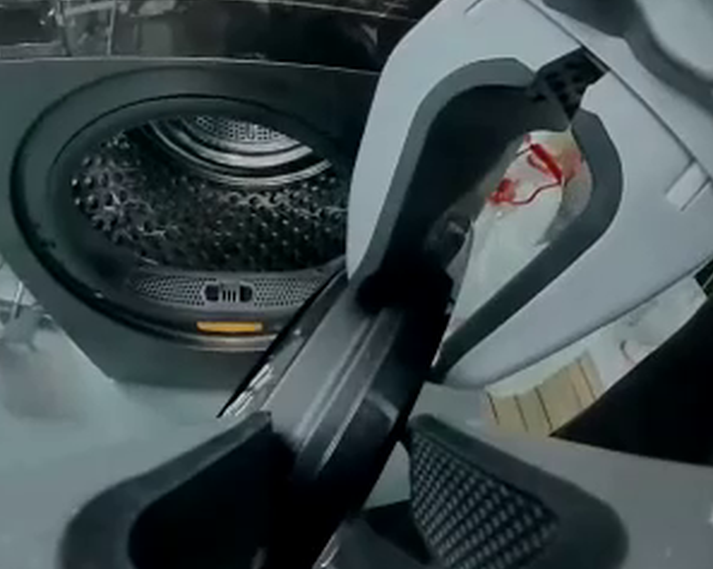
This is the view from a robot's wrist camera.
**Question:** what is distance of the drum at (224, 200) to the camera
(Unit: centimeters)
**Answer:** 47.6 cm

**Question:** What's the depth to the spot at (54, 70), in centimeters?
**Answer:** 18.8 cm

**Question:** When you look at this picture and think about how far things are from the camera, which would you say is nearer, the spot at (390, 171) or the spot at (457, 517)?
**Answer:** the spot at (457, 517)

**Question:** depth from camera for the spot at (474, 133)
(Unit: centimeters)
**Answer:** 11.6 cm

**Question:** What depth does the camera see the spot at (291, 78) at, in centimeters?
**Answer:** 23.4 cm

